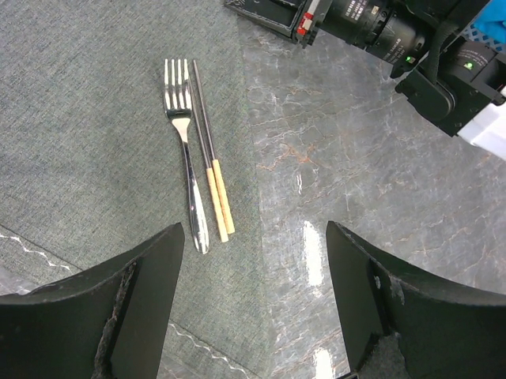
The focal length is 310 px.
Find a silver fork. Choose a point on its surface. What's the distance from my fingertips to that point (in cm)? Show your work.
Where the fingertips would meet: pixel (254, 229), depth ≈ 14.9 cm
Silver fork: pixel (176, 92), depth ≈ 30.9 cm
Forward = object depth − fingertip depth = 30.9 − 14.9 = 16.0 cm
Right of the fingertips ≈ -7.9 cm
Down from the fingertips ≈ -11.7 cm
Straight-line distance = √(forward² + right² + down²) = √(16.0² + (-7.9)² + (-11.7)²) = 21.3 cm
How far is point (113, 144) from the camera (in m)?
0.29
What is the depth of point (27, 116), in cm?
25.8
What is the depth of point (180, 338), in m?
0.32
